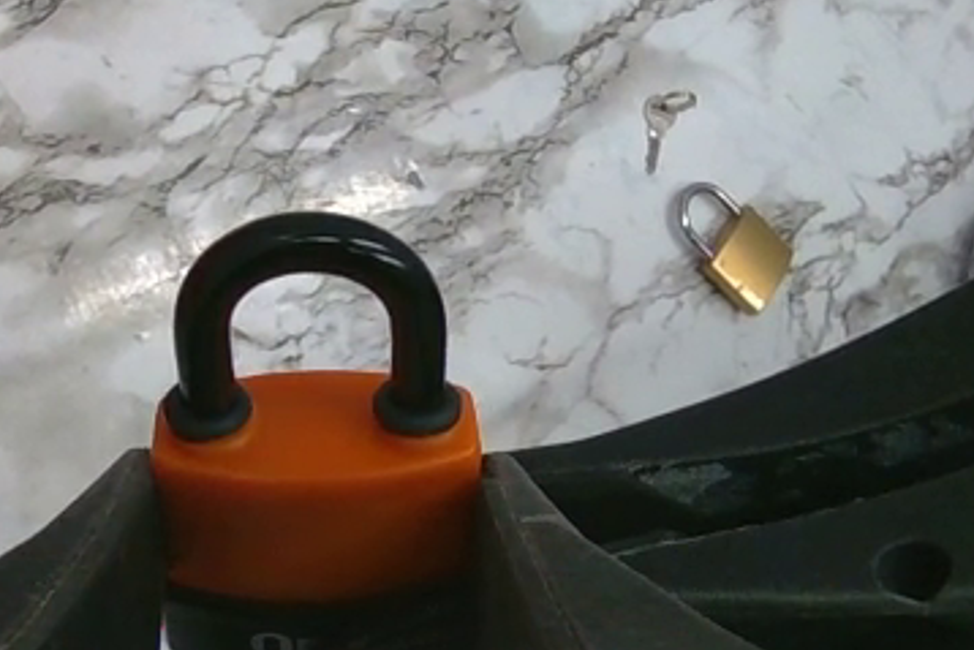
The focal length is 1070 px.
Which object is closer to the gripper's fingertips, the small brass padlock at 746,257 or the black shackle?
the black shackle
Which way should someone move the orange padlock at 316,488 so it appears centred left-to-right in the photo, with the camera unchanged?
right
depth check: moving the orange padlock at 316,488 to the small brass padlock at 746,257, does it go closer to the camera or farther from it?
farther
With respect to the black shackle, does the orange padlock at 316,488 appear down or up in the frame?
down
